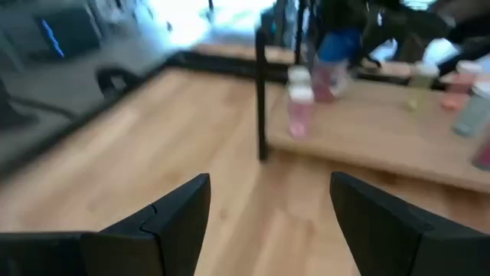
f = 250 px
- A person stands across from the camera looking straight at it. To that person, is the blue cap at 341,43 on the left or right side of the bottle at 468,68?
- Right.
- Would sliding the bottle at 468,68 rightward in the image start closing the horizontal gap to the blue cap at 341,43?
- No.
